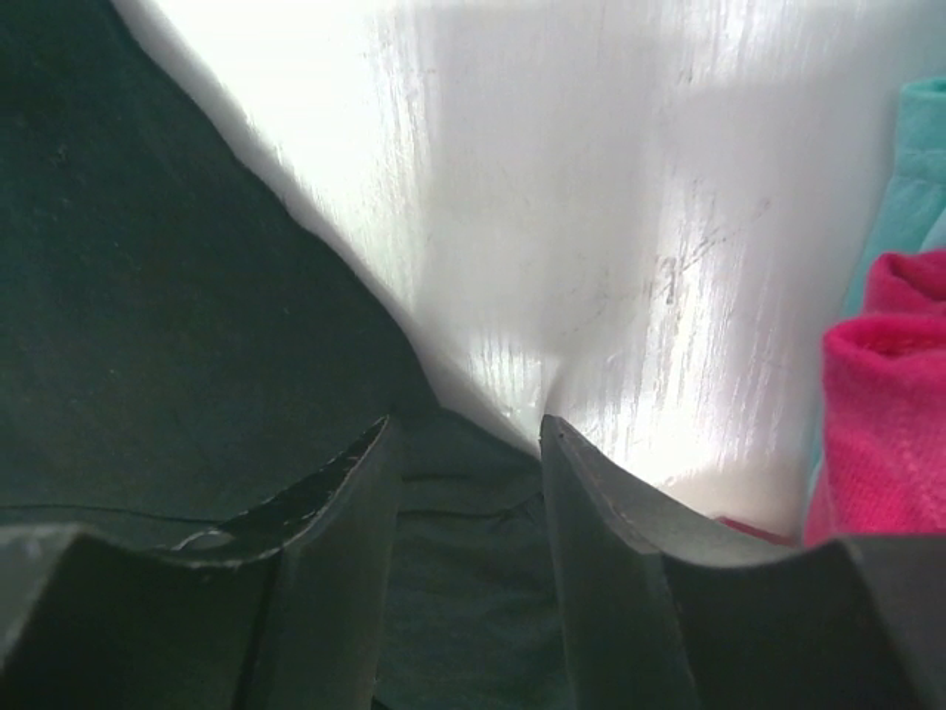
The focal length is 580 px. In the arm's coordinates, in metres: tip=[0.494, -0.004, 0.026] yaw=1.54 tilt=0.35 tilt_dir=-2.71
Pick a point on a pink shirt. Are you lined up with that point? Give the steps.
Pink shirt: pixel (887, 422)
Going straight down, the gripper lands at: (474, 412)
Error right in the image: about 0.059 m
Error up in the image: about 0.054 m
Image right, in the arm's axes = (cos(yaw), sin(yaw)) = (cos(1.54), sin(1.54)) = (0.031, 1.000)
Image up, in the arm's axes = (-sin(yaw), cos(yaw)) = (-1.000, 0.031)
Move = error right * image right + error up * image up = 0.059 * (0.031, 1.000) + 0.054 * (-1.000, 0.031) = (-0.052, 0.061) m
Goal = tip + move = (0.494, -0.004) + (-0.052, 0.061) = (0.442, 0.057) m
Distance to move = sqrt((-0.052)^2 + 0.061^2) = 0.080 m
Lined up (within 0.02 m)? 0.080 >= 0.02, so no
